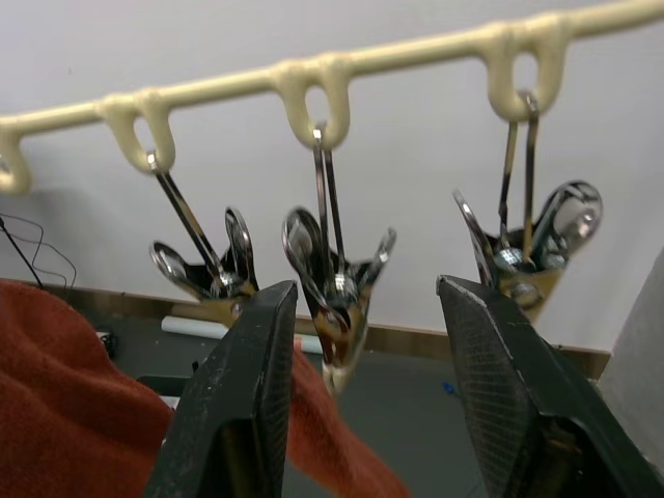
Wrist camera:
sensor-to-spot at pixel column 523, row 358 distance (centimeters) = 6.6
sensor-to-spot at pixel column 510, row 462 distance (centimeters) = 6.5
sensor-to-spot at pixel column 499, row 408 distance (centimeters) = 6.9
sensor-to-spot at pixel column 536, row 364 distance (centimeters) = 6.5
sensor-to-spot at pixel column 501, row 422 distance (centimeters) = 6.8
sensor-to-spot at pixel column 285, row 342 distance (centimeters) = 8.3
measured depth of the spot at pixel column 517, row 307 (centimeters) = 7.8
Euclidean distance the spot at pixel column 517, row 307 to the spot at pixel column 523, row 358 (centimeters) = 1.4
